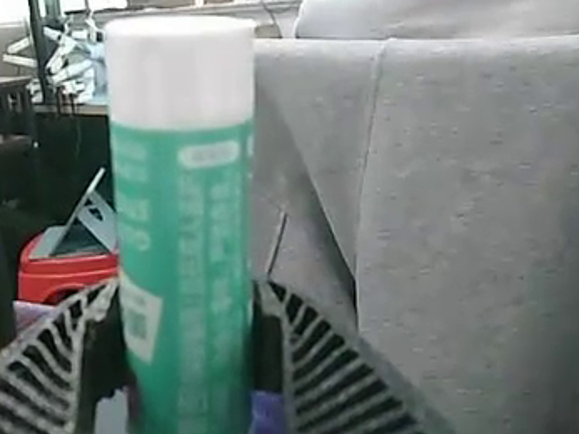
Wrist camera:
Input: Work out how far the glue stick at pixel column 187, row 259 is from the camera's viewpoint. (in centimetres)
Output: 10.9 centimeters
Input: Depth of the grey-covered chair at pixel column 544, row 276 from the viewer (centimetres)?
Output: 50.9 centimeters
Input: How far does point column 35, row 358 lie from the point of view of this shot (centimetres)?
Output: 10.4 centimeters
